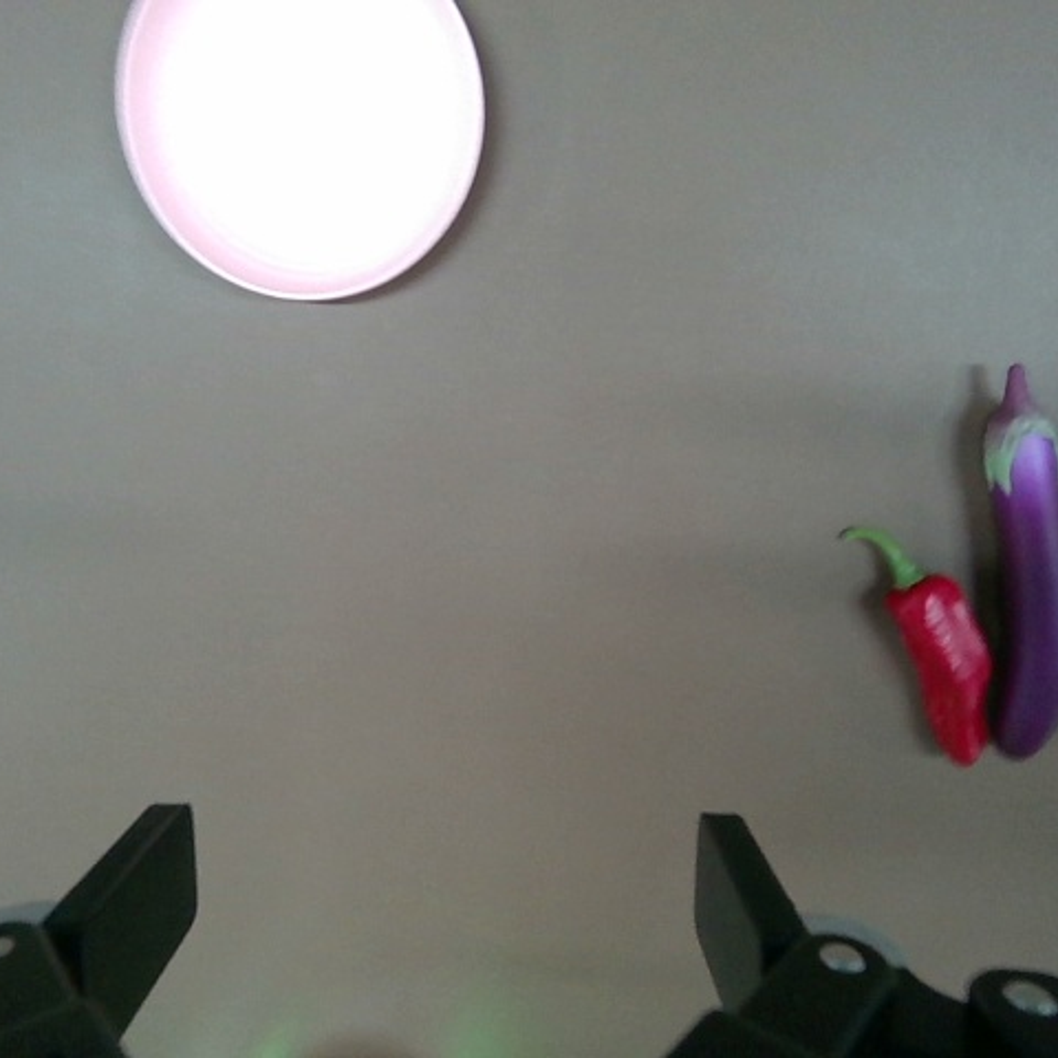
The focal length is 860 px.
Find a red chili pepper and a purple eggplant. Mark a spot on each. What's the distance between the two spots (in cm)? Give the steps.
Red chili pepper: pixel (946, 644), depth ≈ 51.5 cm
Purple eggplant: pixel (1019, 441), depth ≈ 48.4 cm
Difference in the image plane ≈ 12.2 cm
Depth difference = 51.5 - 48.4 = 3.1 cm
Distance = √(difference in the image plane² + depth difference²) = √(12.2² + 3.1²) = 12.6 cm
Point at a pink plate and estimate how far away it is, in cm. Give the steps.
Location: (305, 133)
Opposite edges: (124, 149), (479, 149)
Span in pixels = 479 - 124 = 355 px
Real span ≈ 19.6 cm
Depth = focal length · real span / span in pixels = 860 · 19.6 / 355 = 47.5 cm
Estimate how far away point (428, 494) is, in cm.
54.1
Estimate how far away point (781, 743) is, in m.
0.575
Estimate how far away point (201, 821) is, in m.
0.609
